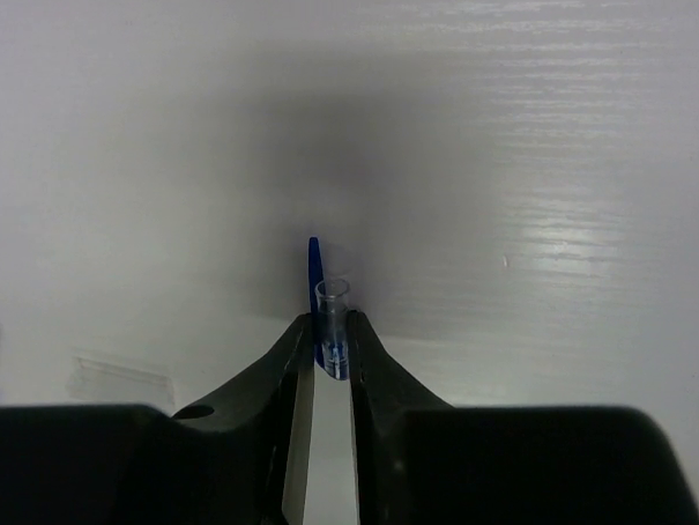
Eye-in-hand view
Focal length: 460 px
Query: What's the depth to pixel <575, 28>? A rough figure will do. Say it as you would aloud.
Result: Four inches
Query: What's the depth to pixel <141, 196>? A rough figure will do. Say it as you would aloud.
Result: Five inches
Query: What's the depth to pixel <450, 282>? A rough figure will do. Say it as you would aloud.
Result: Five inches
